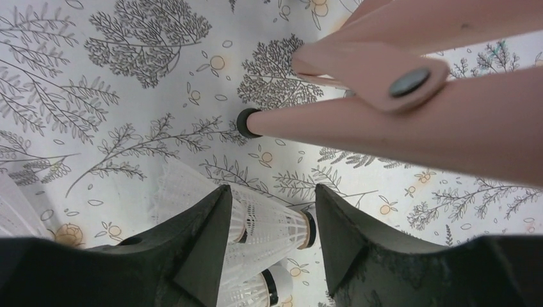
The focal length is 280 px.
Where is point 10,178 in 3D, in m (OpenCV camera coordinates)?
(-0.167, 0.014, 0.173)

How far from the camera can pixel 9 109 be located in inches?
6.55

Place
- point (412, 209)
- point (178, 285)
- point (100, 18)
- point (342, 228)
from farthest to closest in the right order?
point (412, 209) > point (100, 18) > point (342, 228) > point (178, 285)

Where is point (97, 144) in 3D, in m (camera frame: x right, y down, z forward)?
(-0.115, -0.008, 0.179)

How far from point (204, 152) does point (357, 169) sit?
11.6cm

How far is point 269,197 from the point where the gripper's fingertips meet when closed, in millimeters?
57

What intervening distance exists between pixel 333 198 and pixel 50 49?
0.609ft

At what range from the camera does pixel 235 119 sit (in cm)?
19.1

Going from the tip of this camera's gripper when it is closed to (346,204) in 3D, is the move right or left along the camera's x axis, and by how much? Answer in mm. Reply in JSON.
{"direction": "right", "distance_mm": 30}

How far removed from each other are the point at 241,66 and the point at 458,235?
9.20 inches

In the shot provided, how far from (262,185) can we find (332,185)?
5.3cm

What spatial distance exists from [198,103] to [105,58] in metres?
0.062

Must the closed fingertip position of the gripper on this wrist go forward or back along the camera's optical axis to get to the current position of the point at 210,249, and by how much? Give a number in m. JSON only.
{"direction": "back", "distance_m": 0.049}

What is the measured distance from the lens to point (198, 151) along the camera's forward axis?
19.1 cm

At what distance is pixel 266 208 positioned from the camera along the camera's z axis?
0.586 ft

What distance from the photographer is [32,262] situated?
3.2 cm

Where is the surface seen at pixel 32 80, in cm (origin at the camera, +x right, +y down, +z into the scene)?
(-14.6, -4.6, 16.6)

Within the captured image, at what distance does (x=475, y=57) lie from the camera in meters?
0.214

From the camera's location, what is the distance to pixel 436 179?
22.8 cm

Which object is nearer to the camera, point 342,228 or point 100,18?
point 342,228

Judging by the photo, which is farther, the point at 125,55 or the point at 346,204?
the point at 125,55

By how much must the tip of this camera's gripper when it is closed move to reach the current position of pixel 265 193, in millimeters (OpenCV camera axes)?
(-6, 9, 55)

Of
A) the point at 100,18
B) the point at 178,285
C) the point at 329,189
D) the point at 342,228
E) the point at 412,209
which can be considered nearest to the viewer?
the point at 178,285

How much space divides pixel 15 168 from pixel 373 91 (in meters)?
0.217

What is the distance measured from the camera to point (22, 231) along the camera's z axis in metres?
0.173

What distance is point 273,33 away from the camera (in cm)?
18.5

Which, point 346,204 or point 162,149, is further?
point 162,149
